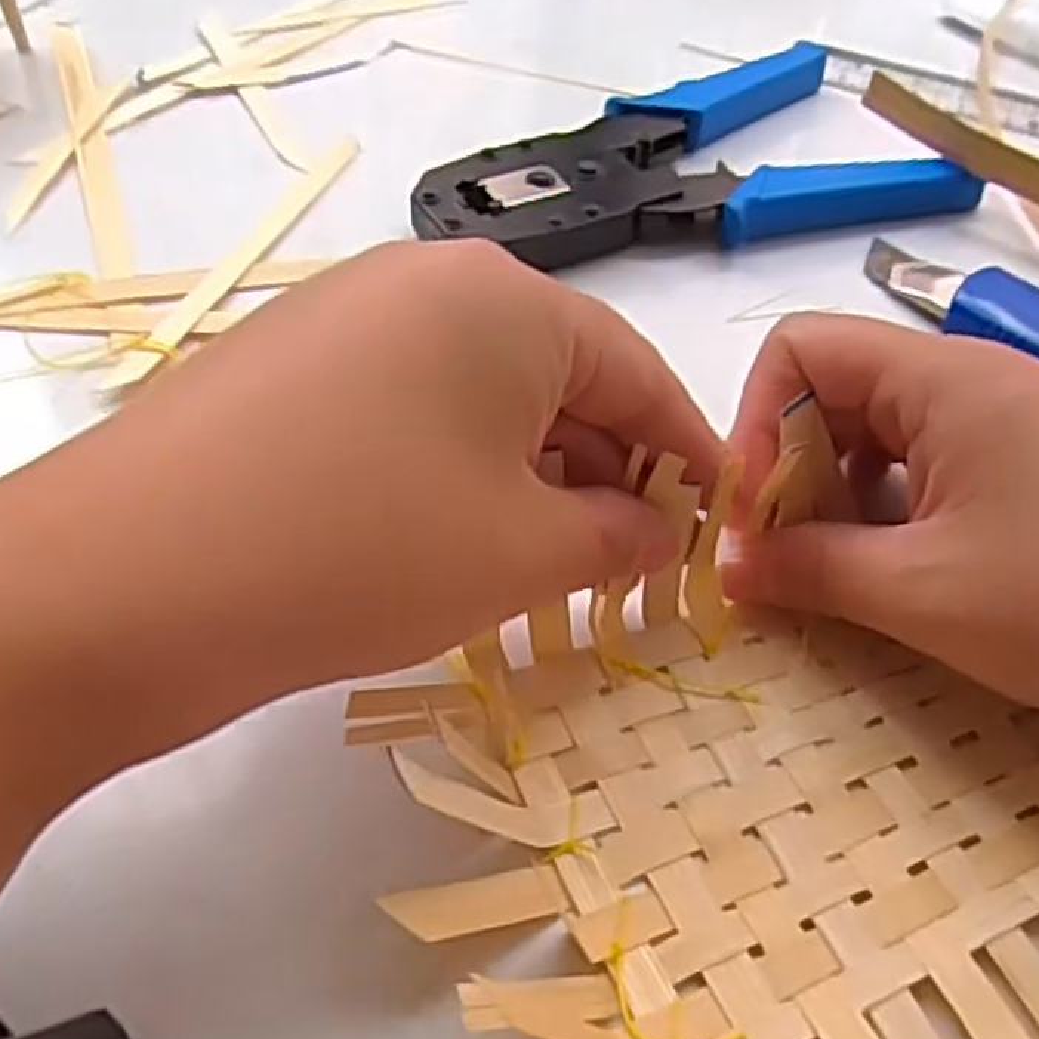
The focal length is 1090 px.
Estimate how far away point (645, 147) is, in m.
0.373
